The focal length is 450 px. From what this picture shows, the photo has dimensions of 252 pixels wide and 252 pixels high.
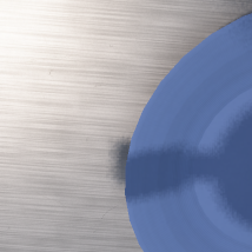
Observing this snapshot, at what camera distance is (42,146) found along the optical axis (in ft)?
0.898

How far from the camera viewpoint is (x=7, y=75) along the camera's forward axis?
0.261m

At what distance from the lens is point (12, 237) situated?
29.2 cm

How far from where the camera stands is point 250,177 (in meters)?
0.277

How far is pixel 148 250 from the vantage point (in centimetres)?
26.8

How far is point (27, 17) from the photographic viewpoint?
0.825ft
